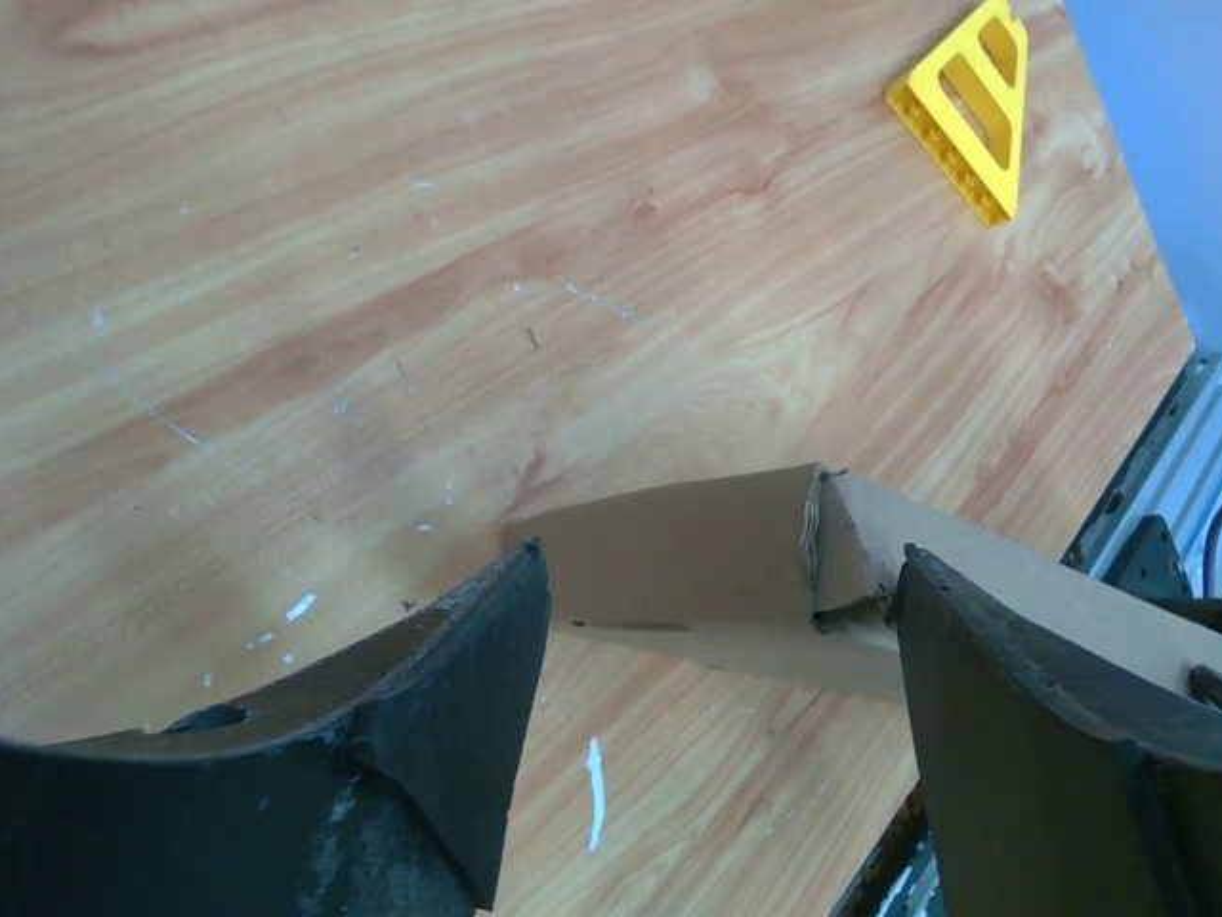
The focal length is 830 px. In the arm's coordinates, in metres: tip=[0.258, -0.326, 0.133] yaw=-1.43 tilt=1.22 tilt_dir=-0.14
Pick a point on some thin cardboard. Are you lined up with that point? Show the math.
Thin cardboard: at (728, 572)
Spot straight below the gripper: (471, 597)
Error right in the image ≈ 0.017 m
Error up in the image ≈ 0.002 m
Image right, in the arm's axes = (cos(yaw), sin(yaw)) = (cos(-1.43), sin(-1.43)) = (0.140, -0.990)
Image up, in the arm's axes = (-sin(yaw), cos(yaw)) = (0.990, 0.140)
Move = error right × image right + error up × image up = 0.017 × (0.140, -0.990) + 0.002 × (0.990, 0.140) = (0.004, -0.017) m
New position = tip + move = (0.258, -0.326) + (0.004, -0.017) = (0.262, -0.343) m
Length of the move = √(0.004² + (-0.017)²) = 0.017 m
Lined up (within 0.02 m)? 0.017 < 0.02, so yes
